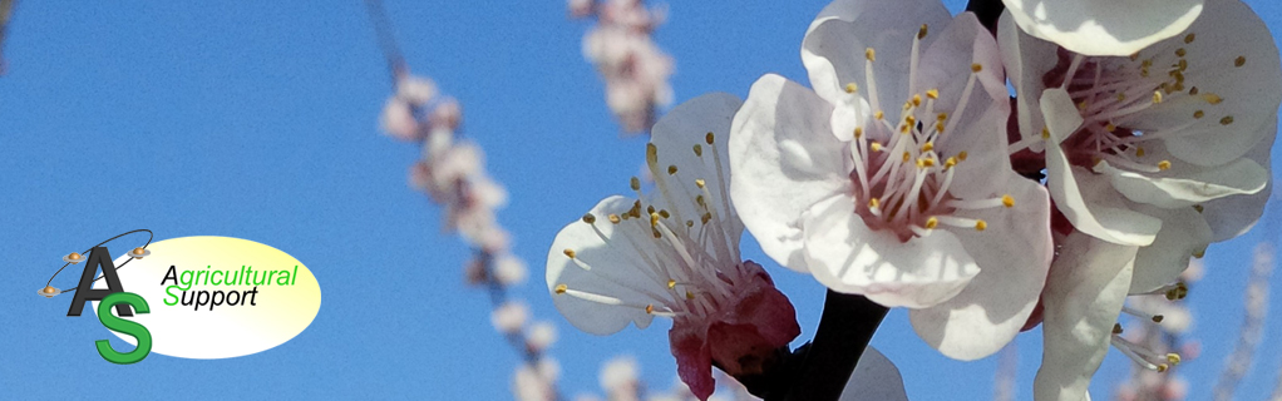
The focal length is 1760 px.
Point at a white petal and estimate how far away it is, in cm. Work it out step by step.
Location: (782, 164)
Edges: (782, 265), (784, 79)
Size in the image = √((784 − 782)² + (265 − 79)²) = 186 px
Actual size ≈ 1.5 cm
Distance from the camera = focal length × actual size / size in the image = 1760 × 1.5 / 186 = 14.2 cm
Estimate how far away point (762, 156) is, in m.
0.143
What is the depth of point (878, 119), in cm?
14.7
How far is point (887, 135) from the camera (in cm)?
14.9
